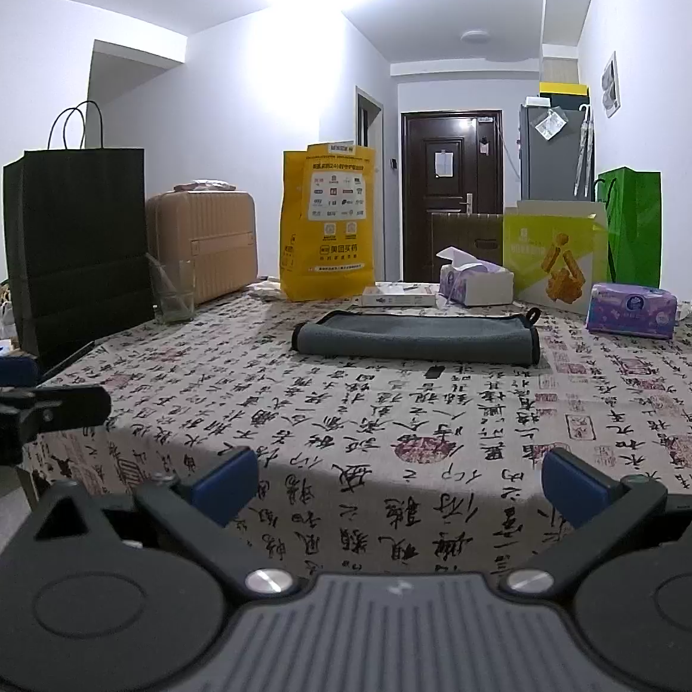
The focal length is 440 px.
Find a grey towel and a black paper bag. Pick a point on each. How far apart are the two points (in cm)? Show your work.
Grey towel: at (352, 334), depth ≈ 51.6 cm
Black paper bag: at (73, 208), depth ≈ 53.2 cm
Difference across the image ≈ 50.4 cm
Depth difference = 53.2 - 51.6 = 1.6 cm
Straight-line distance = √(difference across the image² + depth difference²) = √(50.4² + 1.6²) = 50.4 cm
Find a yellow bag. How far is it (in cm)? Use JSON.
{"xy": [329, 181], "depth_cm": 77.9}
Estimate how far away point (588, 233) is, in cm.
68.0
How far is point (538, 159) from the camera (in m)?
3.077
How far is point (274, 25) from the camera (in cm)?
269.9
